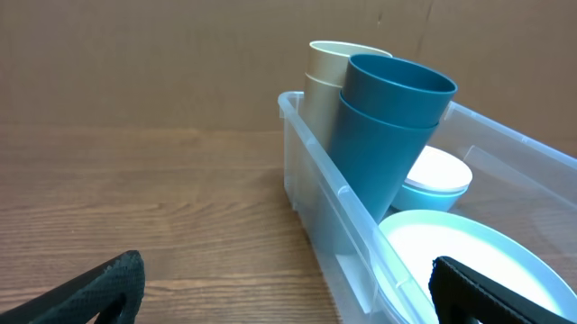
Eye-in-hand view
From the TCP, which is closer: the container at column 519, row 199 or the blue cup at column 395, row 90? Answer: blue cup
